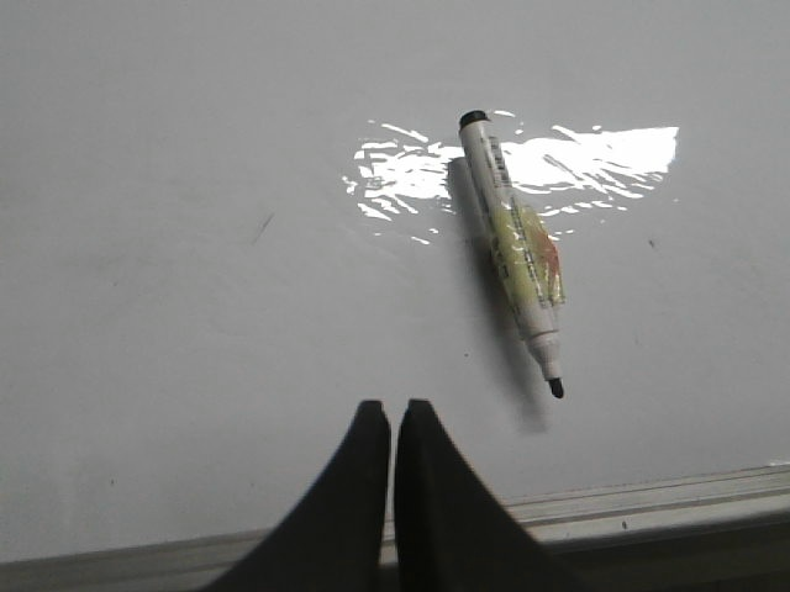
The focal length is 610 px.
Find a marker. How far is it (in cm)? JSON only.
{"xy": [522, 247], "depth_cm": 25.3}
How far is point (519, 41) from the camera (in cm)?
31.8
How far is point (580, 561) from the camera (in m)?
0.24
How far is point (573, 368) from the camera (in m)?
0.26
